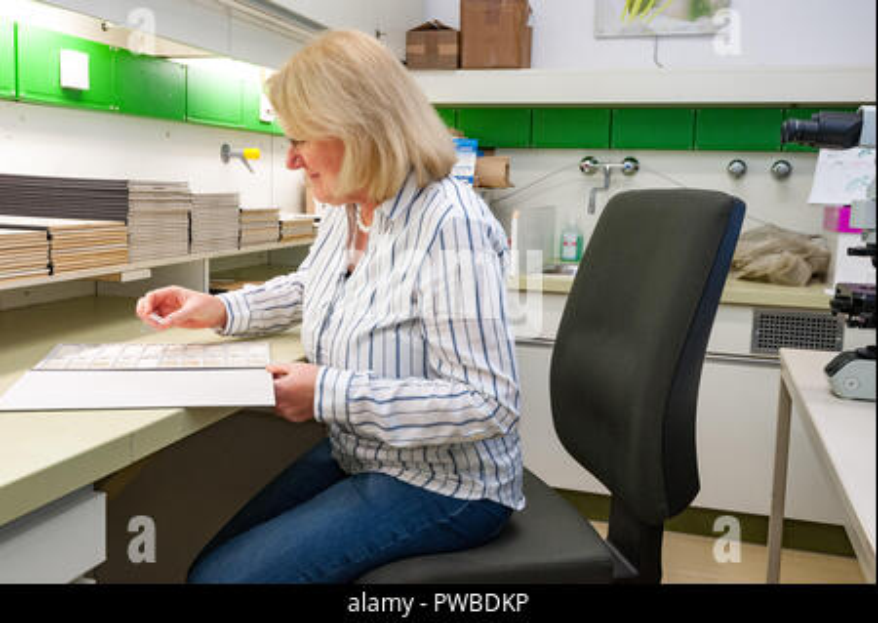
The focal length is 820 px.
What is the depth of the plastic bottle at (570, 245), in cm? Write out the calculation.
Edges: (572, 222), (571, 263)
Actual size ≈ 14.2 cm
Apparent size = sqrt((572 - 571)^2 + (263 - 222)^2) = 41 px
Distance = focal length * actual size / apparent size = 820 * 14.2 / 41 = 284.0 cm
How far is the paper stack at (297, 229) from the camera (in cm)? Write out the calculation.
Edges: (279, 228), (317, 226)
Actual size ≈ 10.7 cm
Apparent size = sqrt((317 - 279)^2 + (228 - 226)^2) = 38 px
Distance = focal length * actual size / apparent size = 820 * 10.7 / 38 = 230.9 cm
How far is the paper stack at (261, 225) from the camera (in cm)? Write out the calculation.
Edges: (238, 228), (279, 228)
Actual size ≈ 10.3 cm
Apparent size = 279 - 238 = 41 px
Distance = focal length * actual size / apparent size = 820 * 10.3 / 41 = 206.0 cm
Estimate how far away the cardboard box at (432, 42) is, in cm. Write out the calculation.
Edges: (405, 46), (460, 46)
Actual size ≈ 18.3 cm
Apparent size = 460 - 405 = 55 px
Distance = focal length * actual size / apparent size = 820 * 18.3 / 55 = 272.8 cm
